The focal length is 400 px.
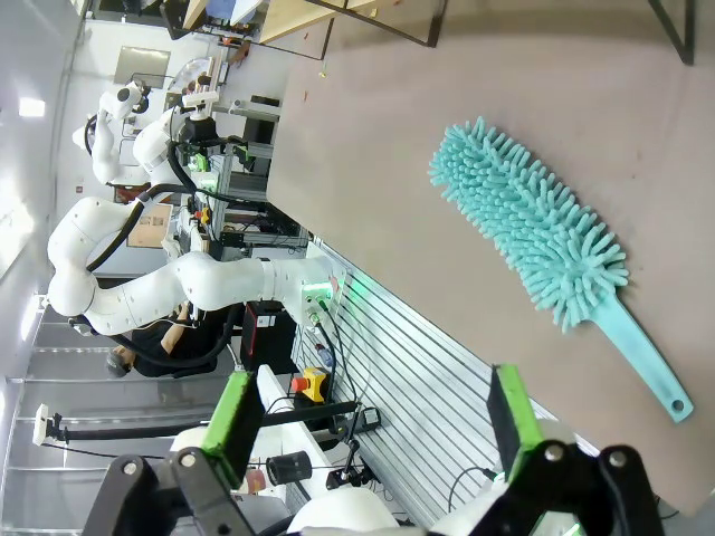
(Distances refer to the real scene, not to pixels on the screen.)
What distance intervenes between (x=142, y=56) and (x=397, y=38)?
5961 mm

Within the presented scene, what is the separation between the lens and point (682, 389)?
0.27 meters

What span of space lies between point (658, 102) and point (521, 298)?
26.7 centimetres

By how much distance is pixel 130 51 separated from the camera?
4.63 meters

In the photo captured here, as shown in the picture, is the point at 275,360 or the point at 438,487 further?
the point at 275,360

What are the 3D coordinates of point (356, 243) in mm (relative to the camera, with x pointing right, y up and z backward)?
(-2, 59, -735)

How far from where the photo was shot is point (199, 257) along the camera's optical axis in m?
0.92

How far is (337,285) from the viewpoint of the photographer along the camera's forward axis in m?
1.05

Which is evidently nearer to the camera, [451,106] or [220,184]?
[451,106]

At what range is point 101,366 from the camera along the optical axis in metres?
3.86

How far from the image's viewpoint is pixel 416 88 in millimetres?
594

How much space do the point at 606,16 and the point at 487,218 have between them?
0.926 feet

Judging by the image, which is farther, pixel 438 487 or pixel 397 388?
pixel 397 388

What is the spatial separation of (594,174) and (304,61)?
845 millimetres

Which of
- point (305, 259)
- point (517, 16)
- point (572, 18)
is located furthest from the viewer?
point (305, 259)

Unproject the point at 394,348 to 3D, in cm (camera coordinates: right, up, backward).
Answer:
(8.0, -15.8, -86.5)

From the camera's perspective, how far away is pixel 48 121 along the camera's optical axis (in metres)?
3.96

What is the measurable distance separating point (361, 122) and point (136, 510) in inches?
29.22

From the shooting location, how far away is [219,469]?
97 millimetres

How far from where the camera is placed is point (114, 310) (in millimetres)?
826

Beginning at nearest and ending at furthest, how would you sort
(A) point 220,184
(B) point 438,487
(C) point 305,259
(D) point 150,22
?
(B) point 438,487
(C) point 305,259
(A) point 220,184
(D) point 150,22

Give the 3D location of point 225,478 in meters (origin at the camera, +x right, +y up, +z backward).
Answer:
(-0.037, -0.056, -0.099)

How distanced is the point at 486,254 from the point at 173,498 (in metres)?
0.46
